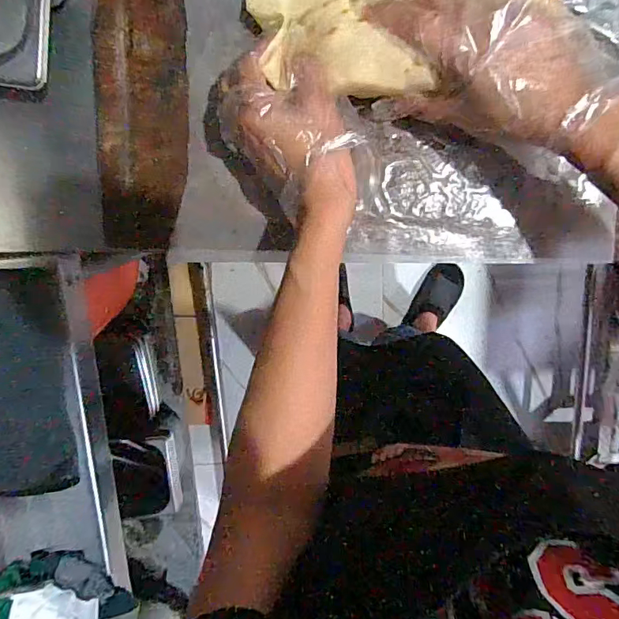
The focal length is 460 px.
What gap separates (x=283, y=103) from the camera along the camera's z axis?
28.6 cm

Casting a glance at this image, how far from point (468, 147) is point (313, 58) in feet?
0.49

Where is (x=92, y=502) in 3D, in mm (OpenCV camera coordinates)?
(-219, 193, 494)

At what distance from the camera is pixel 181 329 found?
4.069ft

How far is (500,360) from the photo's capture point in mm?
1313

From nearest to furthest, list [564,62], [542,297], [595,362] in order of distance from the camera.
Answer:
[564,62], [595,362], [542,297]

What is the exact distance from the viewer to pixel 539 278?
125.0cm

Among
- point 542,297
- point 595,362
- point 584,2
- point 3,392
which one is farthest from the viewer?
point 542,297

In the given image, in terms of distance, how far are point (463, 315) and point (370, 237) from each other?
3.160 feet

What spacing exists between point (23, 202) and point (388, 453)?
414 millimetres

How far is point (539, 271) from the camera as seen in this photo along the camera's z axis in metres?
1.24

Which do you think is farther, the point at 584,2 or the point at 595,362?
the point at 595,362

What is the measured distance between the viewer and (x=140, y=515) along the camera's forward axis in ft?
2.81

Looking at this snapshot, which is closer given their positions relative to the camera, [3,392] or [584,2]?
[584,2]

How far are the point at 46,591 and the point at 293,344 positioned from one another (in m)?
0.43

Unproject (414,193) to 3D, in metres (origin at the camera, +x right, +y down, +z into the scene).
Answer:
(0.088, -0.099, 0.376)

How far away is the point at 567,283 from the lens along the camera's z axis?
1.24m

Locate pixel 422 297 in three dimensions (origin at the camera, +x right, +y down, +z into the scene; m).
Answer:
(0.306, -0.037, 1.238)

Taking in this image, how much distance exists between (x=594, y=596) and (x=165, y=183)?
0.37 meters

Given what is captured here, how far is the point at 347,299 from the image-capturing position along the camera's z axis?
125.0 centimetres

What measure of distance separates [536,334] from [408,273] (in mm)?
411

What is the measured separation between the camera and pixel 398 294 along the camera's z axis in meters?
1.26

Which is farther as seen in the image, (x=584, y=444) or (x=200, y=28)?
(x=584, y=444)
